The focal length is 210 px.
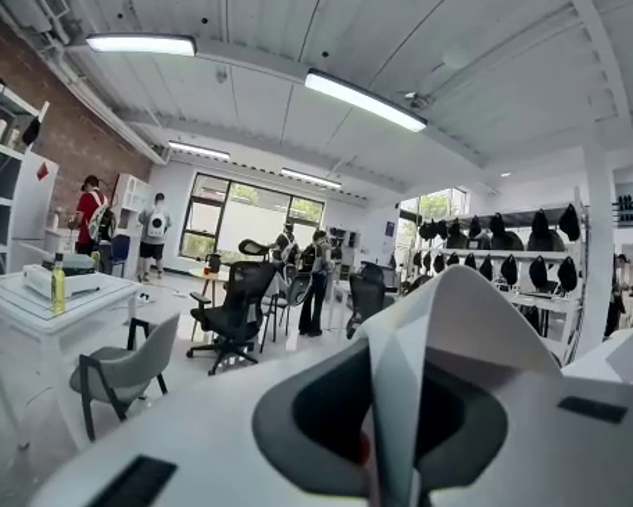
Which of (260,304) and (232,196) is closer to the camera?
(260,304)

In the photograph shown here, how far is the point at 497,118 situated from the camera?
1.39m

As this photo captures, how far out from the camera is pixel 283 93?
2.07m

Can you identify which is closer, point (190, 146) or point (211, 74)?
point (211, 74)

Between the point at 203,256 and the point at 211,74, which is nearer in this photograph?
the point at 211,74

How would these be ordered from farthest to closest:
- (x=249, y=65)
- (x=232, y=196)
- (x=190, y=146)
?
(x=232, y=196)
(x=190, y=146)
(x=249, y=65)

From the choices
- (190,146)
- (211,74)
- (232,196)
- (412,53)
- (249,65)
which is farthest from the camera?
(232,196)

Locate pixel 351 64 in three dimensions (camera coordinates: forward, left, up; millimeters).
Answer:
(1448, -225, 1685)

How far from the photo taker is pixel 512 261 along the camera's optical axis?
1300mm

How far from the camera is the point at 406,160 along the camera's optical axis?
290.8 centimetres

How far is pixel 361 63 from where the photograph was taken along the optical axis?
1.40 meters

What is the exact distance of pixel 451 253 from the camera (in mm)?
2061

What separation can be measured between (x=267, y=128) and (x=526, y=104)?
10.911 ft

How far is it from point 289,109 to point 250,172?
2.51 metres

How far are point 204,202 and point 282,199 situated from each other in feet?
5.81

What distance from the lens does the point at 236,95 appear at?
7.308ft

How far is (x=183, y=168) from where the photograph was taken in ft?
14.48

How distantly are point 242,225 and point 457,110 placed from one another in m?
4.46

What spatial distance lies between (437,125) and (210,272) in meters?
3.06

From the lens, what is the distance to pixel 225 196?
15.175 ft

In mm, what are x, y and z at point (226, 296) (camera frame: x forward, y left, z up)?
(1628, 698, -333)

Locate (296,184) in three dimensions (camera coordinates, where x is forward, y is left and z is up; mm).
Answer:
(4763, 499, 1591)

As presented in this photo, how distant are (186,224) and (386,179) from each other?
4458 millimetres
